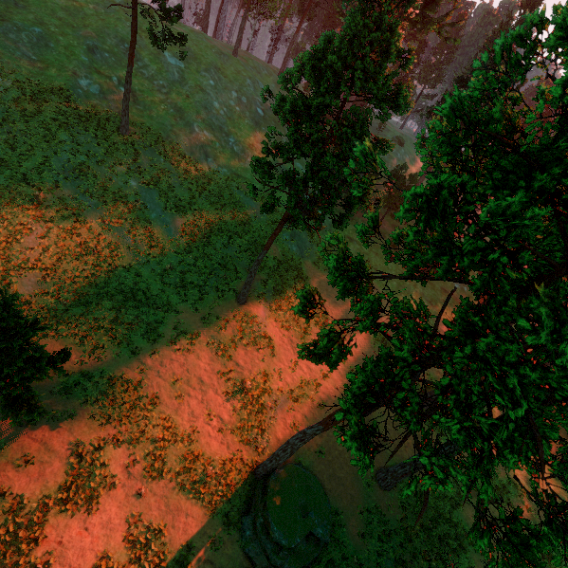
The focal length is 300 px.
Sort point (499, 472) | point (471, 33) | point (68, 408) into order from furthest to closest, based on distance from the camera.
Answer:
point (471, 33) > point (499, 472) > point (68, 408)

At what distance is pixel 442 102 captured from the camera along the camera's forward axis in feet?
163

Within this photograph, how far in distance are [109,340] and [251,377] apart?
10469mm

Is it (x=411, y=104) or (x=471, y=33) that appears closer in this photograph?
(x=411, y=104)

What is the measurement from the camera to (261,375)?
23.9 metres

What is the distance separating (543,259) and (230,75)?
50424 mm

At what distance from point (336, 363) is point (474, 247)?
5419 millimetres

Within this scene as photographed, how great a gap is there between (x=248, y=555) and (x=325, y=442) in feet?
28.5

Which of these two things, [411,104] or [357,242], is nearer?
[411,104]

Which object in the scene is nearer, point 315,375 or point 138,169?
point 315,375

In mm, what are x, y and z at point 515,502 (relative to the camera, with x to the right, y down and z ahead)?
(19835, 18675, 25785)

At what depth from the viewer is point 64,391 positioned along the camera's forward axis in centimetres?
1821

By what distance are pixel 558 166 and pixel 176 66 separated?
46.5 m

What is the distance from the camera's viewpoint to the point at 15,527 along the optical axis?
1341cm

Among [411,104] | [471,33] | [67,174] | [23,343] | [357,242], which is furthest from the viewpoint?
[471,33]

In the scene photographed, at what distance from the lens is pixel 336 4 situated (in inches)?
1939

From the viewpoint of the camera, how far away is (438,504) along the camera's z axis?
22.9 metres

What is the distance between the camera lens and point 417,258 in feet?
28.3

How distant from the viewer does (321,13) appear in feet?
230

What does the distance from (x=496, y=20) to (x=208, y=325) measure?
99.3 m

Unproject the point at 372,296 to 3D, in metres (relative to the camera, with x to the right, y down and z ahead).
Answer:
(2.36, 0.33, 8.07)

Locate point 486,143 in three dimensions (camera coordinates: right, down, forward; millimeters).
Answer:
(3989, -2755, 5927)

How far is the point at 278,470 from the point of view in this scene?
61.0ft
